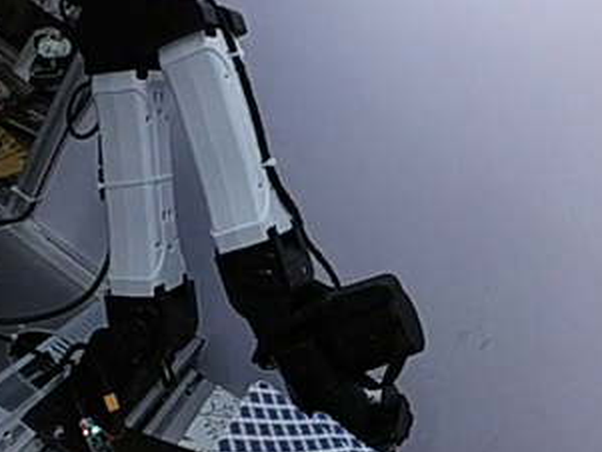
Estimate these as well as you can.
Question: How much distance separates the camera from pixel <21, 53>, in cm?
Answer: 126 cm.

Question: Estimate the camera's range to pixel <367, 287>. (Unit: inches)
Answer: Its depth is about 21 in.

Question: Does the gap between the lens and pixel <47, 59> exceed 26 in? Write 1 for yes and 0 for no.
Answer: 1

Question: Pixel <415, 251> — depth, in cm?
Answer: 79 cm or so.

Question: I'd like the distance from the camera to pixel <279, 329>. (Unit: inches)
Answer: I'd estimate 22 in.

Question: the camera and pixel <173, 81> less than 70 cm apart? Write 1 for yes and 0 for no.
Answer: 1

